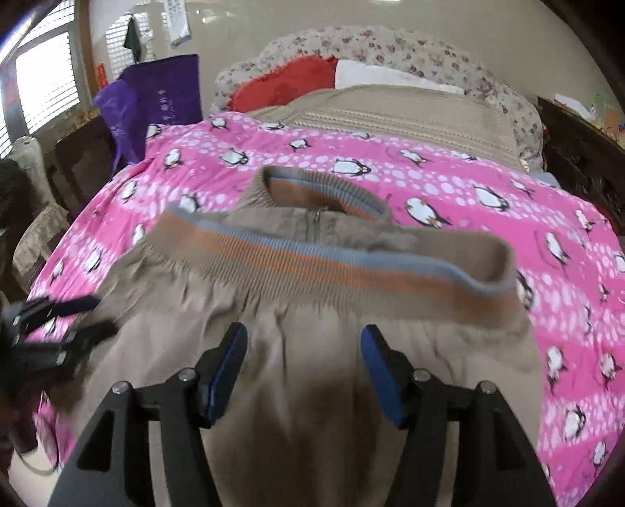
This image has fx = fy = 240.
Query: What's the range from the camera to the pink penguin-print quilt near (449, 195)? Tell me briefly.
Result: Close to 23.3 cm.
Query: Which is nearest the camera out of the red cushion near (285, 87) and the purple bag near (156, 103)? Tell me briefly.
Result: The purple bag is the nearer one.
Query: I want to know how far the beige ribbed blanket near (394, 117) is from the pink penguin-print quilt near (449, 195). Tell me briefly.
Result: About 38.1 cm apart.
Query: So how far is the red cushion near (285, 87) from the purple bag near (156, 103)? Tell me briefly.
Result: It's about 40.1 cm.
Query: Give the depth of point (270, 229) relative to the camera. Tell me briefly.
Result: Approximately 20.1 cm.
